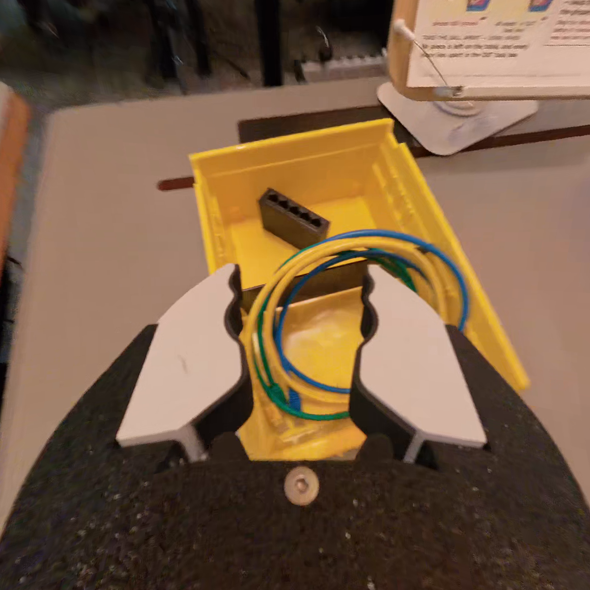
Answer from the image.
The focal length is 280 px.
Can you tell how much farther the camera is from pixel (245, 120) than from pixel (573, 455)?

15.0 cm.

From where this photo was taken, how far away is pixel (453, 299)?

25.5 cm.

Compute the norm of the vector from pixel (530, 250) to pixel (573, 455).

23.4 cm.

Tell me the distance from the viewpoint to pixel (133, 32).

158.0 cm.

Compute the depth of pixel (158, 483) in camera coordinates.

5.1 cm.

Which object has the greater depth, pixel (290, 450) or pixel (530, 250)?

Pixel (530, 250).

